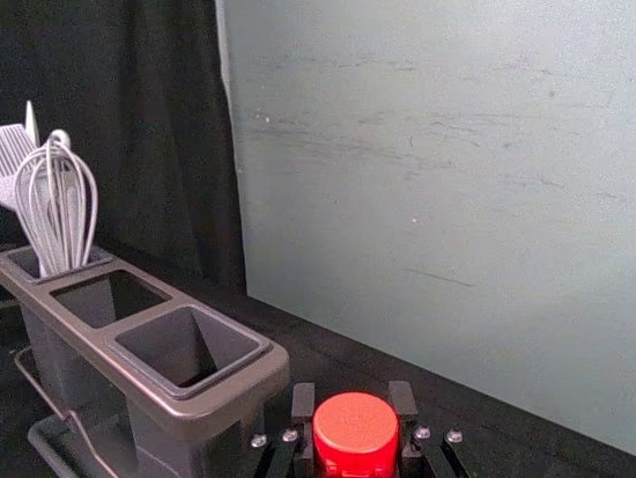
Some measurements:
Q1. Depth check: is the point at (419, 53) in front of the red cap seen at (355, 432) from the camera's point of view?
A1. no

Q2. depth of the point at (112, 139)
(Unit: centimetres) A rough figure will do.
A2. 85

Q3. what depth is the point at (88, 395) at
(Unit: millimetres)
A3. 314

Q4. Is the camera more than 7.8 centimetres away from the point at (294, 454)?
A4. yes

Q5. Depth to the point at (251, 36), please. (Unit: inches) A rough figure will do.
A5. 33

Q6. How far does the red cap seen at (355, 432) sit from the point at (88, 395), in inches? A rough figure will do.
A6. 10

